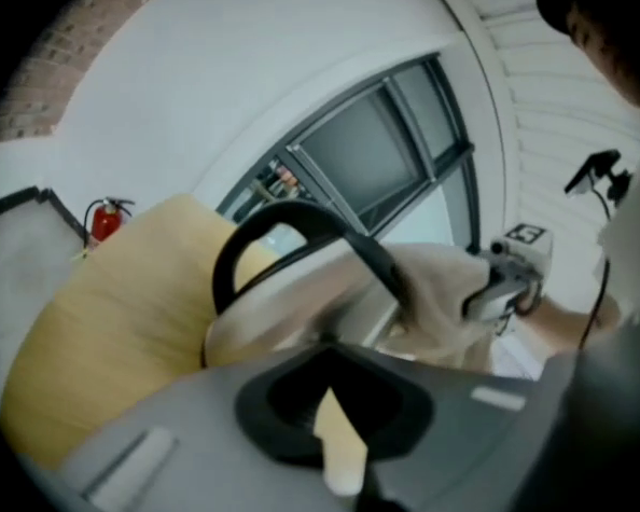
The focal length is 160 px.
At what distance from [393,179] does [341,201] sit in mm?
602

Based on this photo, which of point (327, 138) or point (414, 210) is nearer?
point (327, 138)

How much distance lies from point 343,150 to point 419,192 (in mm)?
692

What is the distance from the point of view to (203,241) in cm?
28.8

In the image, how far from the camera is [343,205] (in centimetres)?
106.4

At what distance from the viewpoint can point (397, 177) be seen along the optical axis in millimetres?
1237

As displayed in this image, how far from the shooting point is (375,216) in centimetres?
127.4

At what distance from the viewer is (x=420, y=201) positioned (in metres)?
1.166

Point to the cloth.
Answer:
(445,293)

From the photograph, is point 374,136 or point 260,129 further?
point 374,136

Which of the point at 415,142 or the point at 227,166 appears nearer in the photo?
the point at 227,166

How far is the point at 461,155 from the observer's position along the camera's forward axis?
1.062m

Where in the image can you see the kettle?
[274,310]

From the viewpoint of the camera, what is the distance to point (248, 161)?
59.0 centimetres

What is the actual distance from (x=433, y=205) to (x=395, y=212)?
0.533 metres

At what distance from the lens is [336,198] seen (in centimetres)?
102.8

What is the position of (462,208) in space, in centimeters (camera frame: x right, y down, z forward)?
(169.1, -58.8, 151.2)

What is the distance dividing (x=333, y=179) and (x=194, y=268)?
3.818ft

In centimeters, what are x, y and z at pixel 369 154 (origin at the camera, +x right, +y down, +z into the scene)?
(36.7, -78.2, 110.7)
